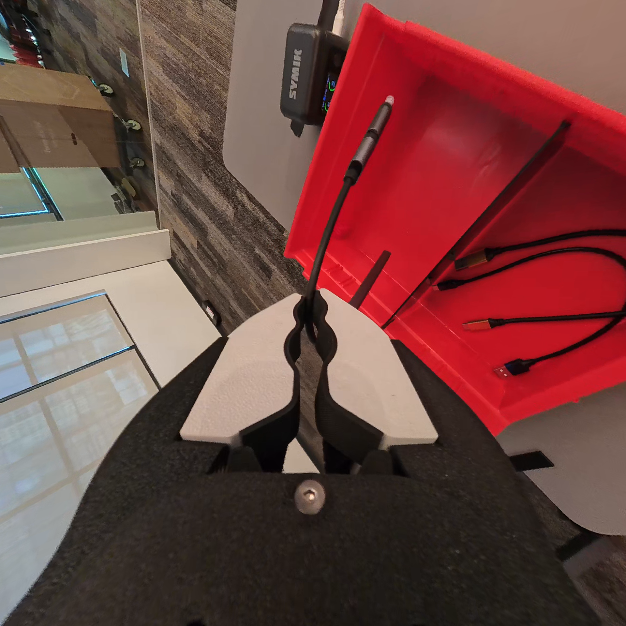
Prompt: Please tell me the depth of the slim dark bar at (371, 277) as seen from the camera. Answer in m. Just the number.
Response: 0.195

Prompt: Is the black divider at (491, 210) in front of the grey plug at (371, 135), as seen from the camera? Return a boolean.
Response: false

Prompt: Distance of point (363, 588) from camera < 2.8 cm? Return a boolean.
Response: false

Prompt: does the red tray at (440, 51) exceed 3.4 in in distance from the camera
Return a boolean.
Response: true

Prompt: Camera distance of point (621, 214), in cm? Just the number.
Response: 19.3

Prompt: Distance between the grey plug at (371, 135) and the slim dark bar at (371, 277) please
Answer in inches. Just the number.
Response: 3.5

